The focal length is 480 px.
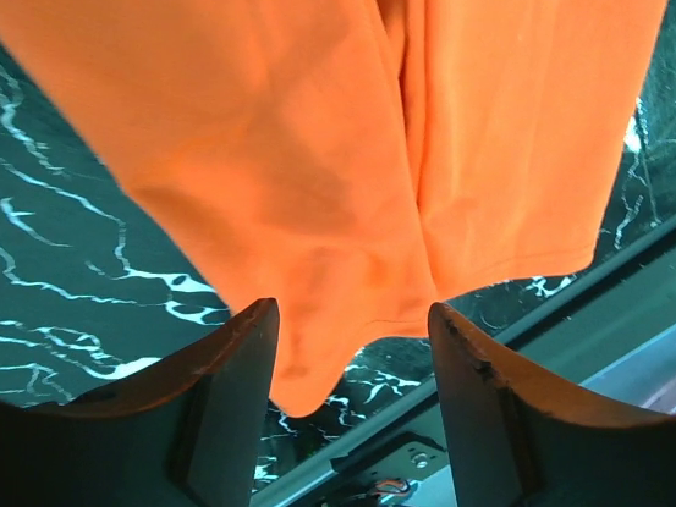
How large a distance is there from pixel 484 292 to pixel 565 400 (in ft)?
0.736

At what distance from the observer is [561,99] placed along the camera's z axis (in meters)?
0.199

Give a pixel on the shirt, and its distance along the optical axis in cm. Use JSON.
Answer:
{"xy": [369, 136], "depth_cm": 17.3}

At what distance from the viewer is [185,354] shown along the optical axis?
9.8 centimetres

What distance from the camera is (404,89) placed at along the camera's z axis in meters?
0.170

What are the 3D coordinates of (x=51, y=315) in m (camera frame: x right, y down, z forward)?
(-0.122, 0.027, 0.208)

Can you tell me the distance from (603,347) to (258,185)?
1.127 feet

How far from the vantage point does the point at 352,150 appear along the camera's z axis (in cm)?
17.7

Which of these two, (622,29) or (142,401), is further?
(622,29)

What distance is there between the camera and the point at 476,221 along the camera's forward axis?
0.756 feet

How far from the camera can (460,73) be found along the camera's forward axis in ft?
0.578

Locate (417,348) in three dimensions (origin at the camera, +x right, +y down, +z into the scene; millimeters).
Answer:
(52, 63, 312)

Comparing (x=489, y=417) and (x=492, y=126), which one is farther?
(x=492, y=126)

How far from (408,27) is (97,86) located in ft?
0.324

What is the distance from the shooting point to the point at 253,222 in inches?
7.56

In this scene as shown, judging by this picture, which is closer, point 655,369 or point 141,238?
point 141,238

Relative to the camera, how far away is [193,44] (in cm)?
14.6

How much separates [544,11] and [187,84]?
13.1 cm
